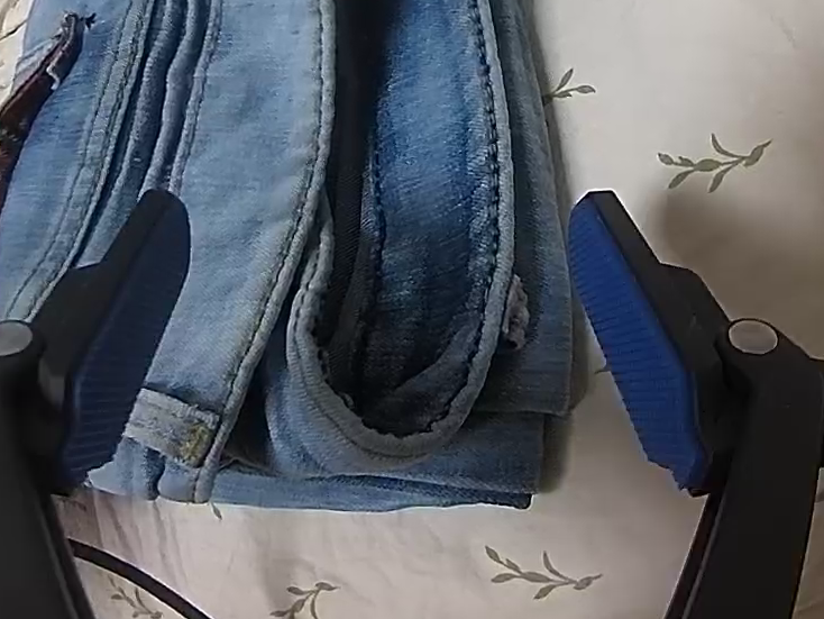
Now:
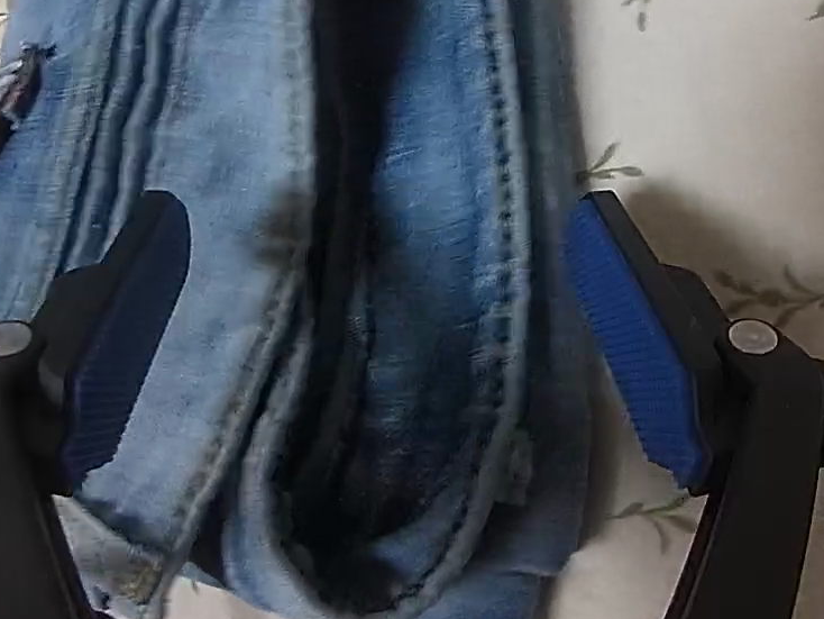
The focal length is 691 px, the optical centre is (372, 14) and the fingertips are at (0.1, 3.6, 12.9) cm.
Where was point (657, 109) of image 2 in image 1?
[599, 39]
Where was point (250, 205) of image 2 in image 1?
[278, 125]
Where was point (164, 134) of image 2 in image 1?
[201, 75]
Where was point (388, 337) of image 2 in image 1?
[397, 228]
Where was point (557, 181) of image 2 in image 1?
[528, 93]
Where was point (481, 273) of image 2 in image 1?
[472, 158]
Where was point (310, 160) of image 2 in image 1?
[330, 82]
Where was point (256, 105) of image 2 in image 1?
[282, 44]
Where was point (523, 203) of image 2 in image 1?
[503, 104]
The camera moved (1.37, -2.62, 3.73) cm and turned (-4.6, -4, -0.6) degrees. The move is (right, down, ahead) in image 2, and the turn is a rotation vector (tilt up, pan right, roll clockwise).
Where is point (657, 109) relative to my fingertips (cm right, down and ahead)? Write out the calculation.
In image 1: (599, 39)
Lens distortion: noticeable, but triangulation still works here
Corrected for the turn = (599, 39) rotated by (4.6, 4, 0.6) degrees = (654, -14)
Parallax in y = -14 − 109 = -123 px
Pixels from centre = -14 − 14 = -28 px
Depth = (focal length × move down − pixels from centre × move ahead) / parallax = (691 × (-2.62) − (-28) × 3.73) / (-123) = (-1810.42 − (-104.44)) / (-123) = -1705.98 / (-123) = 13.9 cm
Right of the camera ≈ 6.1 cm
Down from the camera ≈ 2.0 cm
From the fingertips = (right, down, depth) − fingertips = (6.1, 2.0, 13.9) − (0.1, 3.6, 12.9) = (6.0, -1.6, 1.0) cm
Between the fingers? no
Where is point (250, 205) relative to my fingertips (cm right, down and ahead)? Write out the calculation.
In image 1: (278, 125)
Lens distortion: small
Corrected for the turn = (278, 125) rotated by (4.6, 4, 0.6) degrees = (327, 67)
Parallax in y = 67 − 205 = -138 px
Pixels from centre = 67 − 14 = 53 px
Depth = (focal length × move down − pixels from centre × move ahead) / parallax = (691 × (-2.62) − 53 × 3.73) / (-138) = (-1810.42 − 197.69) / (-138) = -2008.11 / (-138) = 14.6 cm
Right of the camera ≈ -2.7 cm
Down from the camera ≈ 4.2 cm
From the fingertips = (right, down, depth) − fingertips = (-2.7, 4.2, 14.6) − (0.1, 3.6, 12.9) = (-2.8, 0.6, 1.7) cm
Between the fingers? maybe
